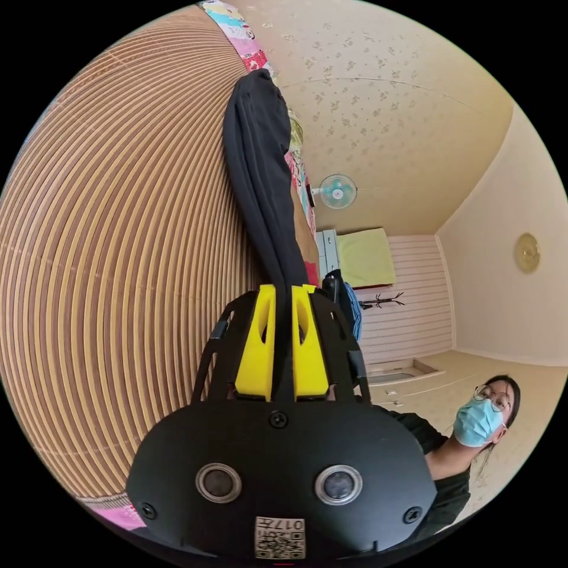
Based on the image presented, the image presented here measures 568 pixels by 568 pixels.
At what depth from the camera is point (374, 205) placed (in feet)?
6.941

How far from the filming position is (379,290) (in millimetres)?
2910

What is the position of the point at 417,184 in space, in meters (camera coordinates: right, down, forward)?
(1.759, -1.437, 1.564)

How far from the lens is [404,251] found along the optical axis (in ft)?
9.584

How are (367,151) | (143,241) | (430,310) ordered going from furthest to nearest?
(430,310), (367,151), (143,241)

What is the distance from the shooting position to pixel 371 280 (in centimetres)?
263.3

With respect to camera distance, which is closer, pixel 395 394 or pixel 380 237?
pixel 395 394

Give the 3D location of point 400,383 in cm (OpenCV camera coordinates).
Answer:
(150.2, 124.1, 171.7)

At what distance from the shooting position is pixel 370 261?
2.675m

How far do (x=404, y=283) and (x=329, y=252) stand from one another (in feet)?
5.514

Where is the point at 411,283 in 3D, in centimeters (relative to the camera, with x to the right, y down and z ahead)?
(248.4, -13.6, 280.5)

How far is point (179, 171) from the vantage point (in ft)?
0.443

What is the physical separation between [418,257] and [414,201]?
140.1 centimetres

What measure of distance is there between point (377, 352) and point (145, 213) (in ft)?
11.460

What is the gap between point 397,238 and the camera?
2.988 m

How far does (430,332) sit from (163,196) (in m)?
4.055

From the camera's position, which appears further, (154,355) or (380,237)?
(380,237)

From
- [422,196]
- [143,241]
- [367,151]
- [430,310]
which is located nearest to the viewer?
[143,241]

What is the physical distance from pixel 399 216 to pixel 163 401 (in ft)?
10.912

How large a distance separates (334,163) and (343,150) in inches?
7.30

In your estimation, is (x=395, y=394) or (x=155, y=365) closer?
(x=155, y=365)

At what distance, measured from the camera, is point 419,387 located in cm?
148.0

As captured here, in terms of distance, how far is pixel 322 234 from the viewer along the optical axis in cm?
278.8
